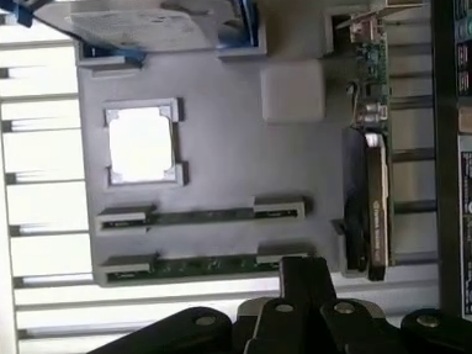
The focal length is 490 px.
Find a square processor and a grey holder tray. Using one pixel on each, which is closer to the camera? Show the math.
Square processor: at (142, 147), depth: about 34.2 cm
Grey holder tray: at (292, 85), depth: about 21.6 cm
Compare the depths: 21.6 < 34.2
Answer: grey holder tray
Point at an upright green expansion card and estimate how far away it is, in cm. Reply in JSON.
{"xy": [372, 74], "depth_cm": 28.8}
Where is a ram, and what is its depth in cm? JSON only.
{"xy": [203, 267], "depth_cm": 34.9}
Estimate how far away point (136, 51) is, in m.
0.335
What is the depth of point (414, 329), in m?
0.098
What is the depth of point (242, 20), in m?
0.272
